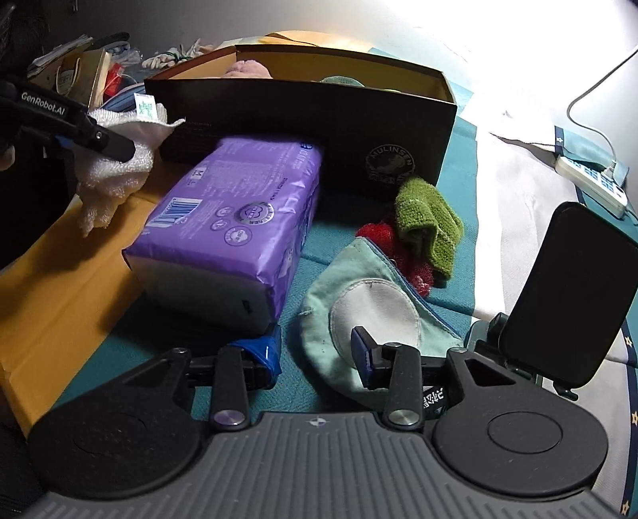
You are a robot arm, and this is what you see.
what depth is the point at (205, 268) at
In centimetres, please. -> 14.3 centimetres from the camera.
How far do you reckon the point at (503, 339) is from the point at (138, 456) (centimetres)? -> My estimate is 14.9 centimetres.
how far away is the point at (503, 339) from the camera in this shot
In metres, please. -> Roughly 0.121 metres.
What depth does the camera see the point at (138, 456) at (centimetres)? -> The point at (138, 456) sits about 3.8 centimetres away.
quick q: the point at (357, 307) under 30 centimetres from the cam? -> yes
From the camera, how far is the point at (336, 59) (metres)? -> About 0.359 metres from the camera.
